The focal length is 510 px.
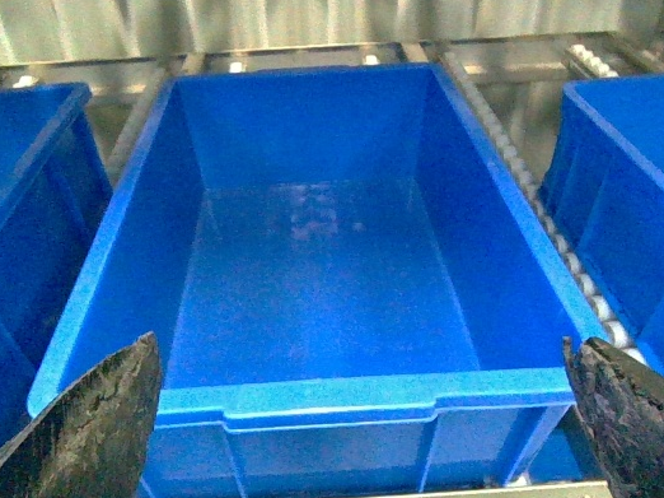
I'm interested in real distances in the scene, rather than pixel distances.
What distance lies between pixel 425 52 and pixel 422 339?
0.83 metres

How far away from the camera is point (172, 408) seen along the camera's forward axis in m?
0.29

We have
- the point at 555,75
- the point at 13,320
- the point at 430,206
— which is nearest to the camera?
the point at 13,320

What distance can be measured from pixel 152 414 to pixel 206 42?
1248 millimetres

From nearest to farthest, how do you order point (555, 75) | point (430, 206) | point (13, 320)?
point (13, 320) < point (430, 206) < point (555, 75)

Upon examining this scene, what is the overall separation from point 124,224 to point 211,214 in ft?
0.97

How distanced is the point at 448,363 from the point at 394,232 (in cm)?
21.5

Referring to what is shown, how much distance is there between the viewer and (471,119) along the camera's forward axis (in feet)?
1.76

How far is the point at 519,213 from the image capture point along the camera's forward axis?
16.22 inches

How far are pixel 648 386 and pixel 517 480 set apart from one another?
38.4cm

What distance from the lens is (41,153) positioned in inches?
20.14

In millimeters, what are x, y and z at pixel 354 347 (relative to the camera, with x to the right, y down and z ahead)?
(23, 103, 535)

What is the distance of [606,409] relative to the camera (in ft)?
0.29

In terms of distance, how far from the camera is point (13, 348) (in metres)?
0.45

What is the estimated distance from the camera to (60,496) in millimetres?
70

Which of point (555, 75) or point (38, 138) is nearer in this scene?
point (38, 138)

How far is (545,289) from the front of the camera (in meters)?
0.36

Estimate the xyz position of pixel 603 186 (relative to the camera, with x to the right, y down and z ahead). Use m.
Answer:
(0.298, -0.068, 0.558)

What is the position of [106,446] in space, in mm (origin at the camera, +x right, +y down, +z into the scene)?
(-36, 32, 80)

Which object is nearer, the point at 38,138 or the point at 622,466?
the point at 622,466

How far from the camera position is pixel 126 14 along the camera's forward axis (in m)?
1.15

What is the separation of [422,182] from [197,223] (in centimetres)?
31.9

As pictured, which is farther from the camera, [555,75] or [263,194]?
[555,75]
